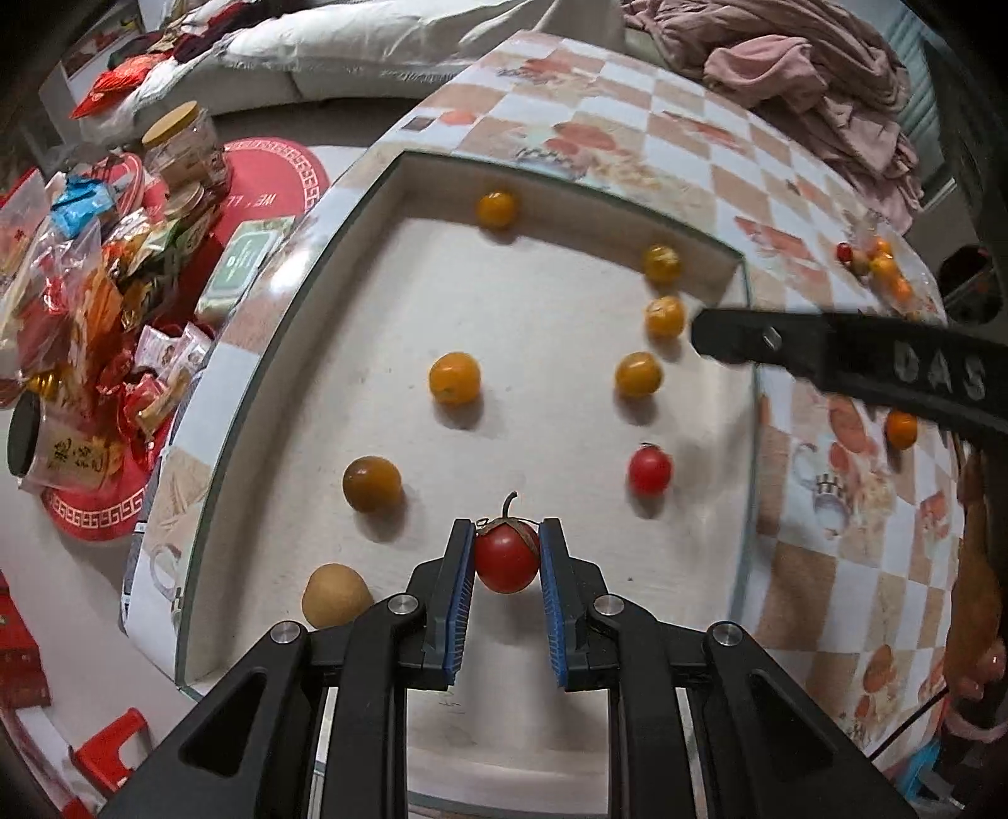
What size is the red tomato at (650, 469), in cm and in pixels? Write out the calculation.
Physical size ≈ 2.1 cm
Opposite edges: (650, 444), (650, 494)
Size in the image = 494 − 444 = 50 px
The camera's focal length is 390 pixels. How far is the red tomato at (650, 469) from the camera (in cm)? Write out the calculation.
Distance = focal length × physical size / size in the image = 390 × 2.1 / 50 = 16.4 cm
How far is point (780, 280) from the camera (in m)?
0.229
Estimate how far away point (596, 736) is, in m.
0.132
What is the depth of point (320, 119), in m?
0.975
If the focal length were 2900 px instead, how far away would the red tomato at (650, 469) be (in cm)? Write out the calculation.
Distance = focal length × physical size / size in the image = 2900 × 2.1 / 50 = 121.8 cm
